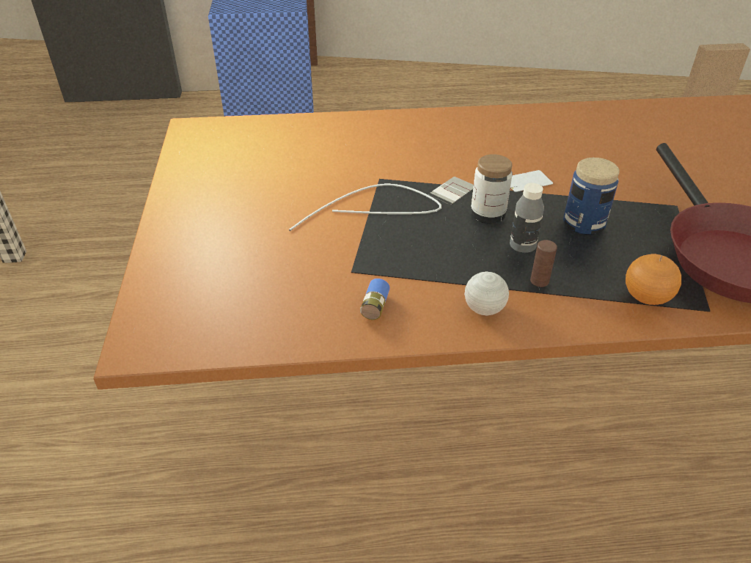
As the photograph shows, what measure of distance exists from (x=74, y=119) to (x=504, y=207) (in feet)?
9.401

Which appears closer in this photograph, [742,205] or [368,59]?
[742,205]

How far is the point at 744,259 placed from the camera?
1116mm

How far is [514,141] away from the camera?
1.433m

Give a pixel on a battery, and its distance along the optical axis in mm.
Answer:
(375, 299), 1001 mm

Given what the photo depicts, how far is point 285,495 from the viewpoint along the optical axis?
5.738ft

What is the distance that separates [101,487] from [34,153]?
195.2cm

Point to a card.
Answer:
(529, 178)

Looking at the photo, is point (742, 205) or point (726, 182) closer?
point (742, 205)

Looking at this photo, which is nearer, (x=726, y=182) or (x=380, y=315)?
(x=380, y=315)

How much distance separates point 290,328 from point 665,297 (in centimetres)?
56.9

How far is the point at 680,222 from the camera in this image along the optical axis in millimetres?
1146

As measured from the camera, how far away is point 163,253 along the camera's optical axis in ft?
3.730

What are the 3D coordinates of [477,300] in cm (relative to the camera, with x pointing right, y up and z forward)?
(15.2, -2.9, 98.4)

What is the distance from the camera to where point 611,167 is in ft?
3.678

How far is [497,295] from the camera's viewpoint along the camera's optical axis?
3.211ft

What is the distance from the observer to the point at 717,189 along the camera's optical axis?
50.81 inches

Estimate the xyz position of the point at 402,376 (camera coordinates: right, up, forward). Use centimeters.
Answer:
(8.4, -29.6, 206.2)

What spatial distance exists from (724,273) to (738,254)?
7.0 cm
